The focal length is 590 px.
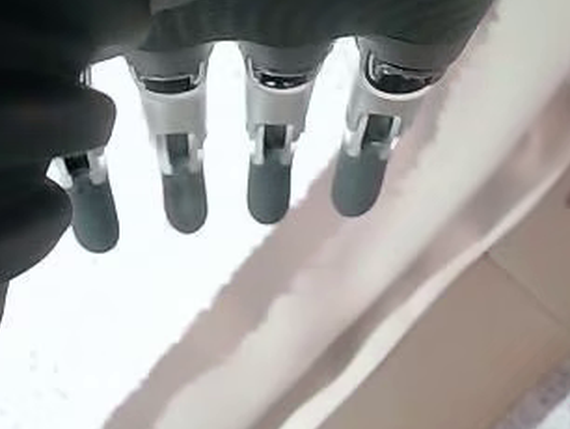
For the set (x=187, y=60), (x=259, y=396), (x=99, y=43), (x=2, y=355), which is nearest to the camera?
(x=99, y=43)

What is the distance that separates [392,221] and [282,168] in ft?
0.604

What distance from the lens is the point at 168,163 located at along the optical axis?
15.1 centimetres

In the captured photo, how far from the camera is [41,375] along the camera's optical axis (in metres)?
0.253

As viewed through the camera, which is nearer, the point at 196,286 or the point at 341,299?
the point at 196,286

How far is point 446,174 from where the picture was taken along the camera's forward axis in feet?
1.126

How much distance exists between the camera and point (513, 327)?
42.9cm

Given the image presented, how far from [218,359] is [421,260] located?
157 millimetres

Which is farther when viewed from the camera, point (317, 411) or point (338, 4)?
point (317, 411)

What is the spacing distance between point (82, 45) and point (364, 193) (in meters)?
0.112

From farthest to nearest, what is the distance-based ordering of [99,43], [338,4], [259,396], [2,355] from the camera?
[259,396]
[2,355]
[338,4]
[99,43]

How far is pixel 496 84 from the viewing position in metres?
0.332

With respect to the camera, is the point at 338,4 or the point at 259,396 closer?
the point at 338,4

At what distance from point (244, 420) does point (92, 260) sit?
15.6 cm

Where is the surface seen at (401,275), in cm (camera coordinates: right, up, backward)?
(7.2, -3.9, -38.2)

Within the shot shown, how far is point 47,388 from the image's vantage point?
25.3cm

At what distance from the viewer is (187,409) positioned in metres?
0.303

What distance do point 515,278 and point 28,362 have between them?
0.330 metres

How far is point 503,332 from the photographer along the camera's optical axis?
1.402 ft

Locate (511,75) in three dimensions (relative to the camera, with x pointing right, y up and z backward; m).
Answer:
(0.113, 0.067, -0.336)

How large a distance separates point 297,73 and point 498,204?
0.316m

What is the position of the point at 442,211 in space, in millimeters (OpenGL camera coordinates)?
(90, 0, -364)

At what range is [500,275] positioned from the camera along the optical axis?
0.431m
